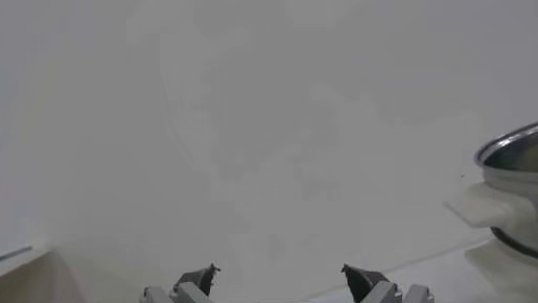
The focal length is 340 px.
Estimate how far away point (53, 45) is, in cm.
56.5
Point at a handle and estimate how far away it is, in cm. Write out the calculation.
Position in the image: (488, 207)
Edges: (445, 204), (535, 207)
Apparent size = √((535 - 445)² + (207 - 204)²) = 90 px
Actual size ≈ 7.7 cm
Distance = focal length · actual size / apparent size = 340 · 7.7 / 90 = 29.1 cm
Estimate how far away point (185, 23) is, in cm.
56.0
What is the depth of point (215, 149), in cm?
60.4
